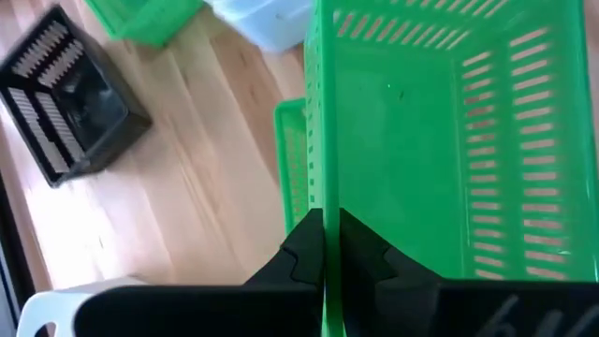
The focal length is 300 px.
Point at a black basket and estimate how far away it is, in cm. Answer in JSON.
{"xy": [78, 111], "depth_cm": 35.0}
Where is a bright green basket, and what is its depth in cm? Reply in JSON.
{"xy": [450, 140], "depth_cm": 17.8}
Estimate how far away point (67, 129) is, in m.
0.338
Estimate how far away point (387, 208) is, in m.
0.169
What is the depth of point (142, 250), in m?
0.317
